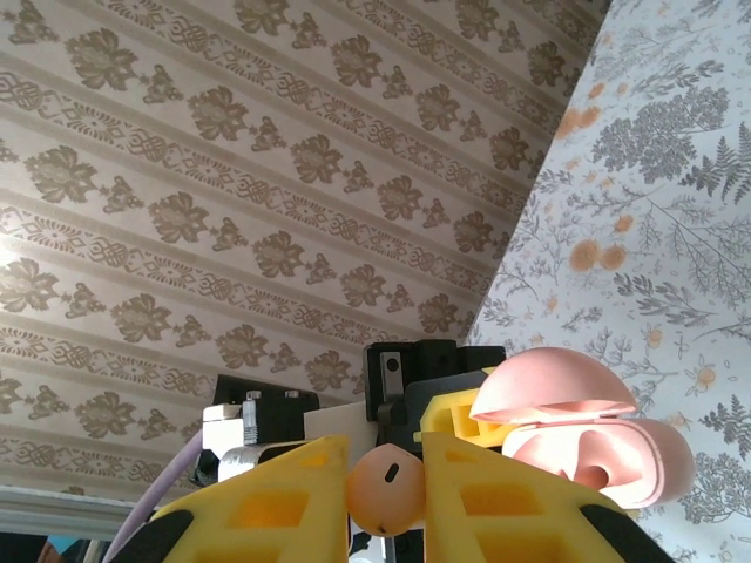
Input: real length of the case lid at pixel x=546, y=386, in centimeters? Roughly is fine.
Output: 4
